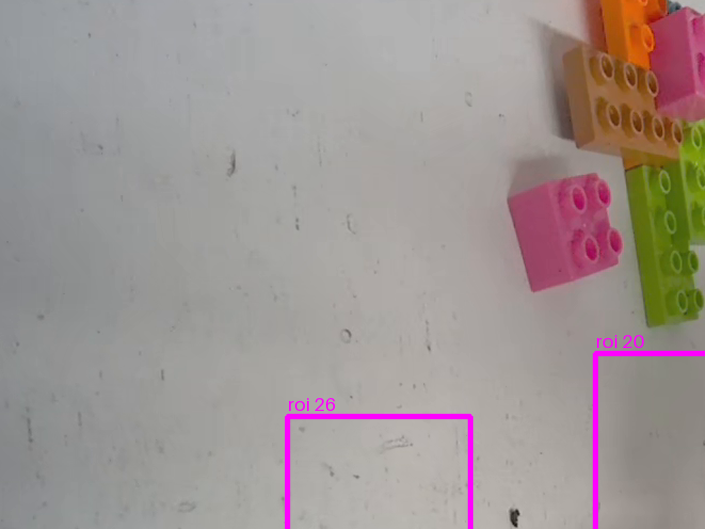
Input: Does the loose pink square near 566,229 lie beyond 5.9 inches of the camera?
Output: Yes.
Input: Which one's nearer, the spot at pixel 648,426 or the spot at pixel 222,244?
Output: The spot at pixel 222,244.
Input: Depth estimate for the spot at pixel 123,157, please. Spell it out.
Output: Seven inches.
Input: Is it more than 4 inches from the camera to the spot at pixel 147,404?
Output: Yes.
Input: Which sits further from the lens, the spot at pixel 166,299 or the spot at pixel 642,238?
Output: The spot at pixel 642,238.
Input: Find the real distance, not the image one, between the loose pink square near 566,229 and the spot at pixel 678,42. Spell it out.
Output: Four inches.
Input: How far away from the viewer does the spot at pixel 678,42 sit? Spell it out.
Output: Twelve inches.
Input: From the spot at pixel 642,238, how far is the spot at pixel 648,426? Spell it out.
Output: Three inches.
